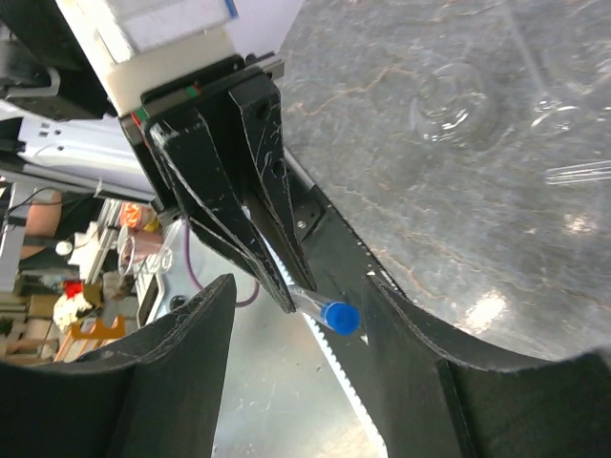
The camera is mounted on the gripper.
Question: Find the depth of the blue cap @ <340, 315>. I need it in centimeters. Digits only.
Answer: 16.0

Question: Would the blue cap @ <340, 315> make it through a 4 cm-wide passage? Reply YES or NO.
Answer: YES

